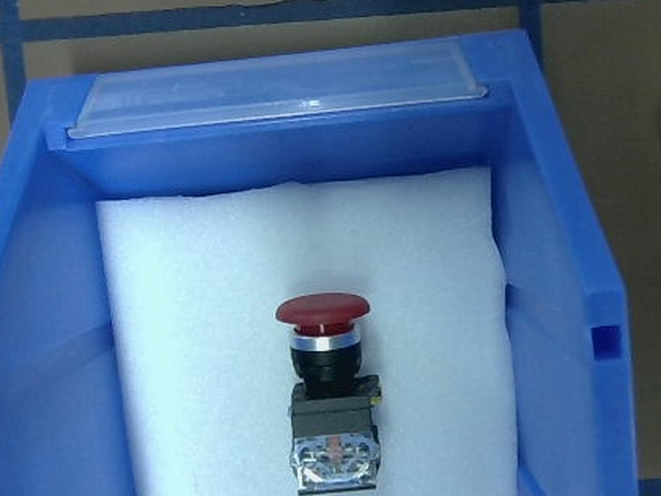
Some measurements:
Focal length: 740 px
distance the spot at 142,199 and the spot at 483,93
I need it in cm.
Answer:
approximately 15.1 cm
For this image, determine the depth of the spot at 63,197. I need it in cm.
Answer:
approximately 29.8 cm
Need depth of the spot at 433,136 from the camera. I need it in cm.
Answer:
approximately 29.4 cm
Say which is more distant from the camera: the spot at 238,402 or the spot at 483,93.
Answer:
the spot at 238,402
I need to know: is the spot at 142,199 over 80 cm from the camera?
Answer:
no
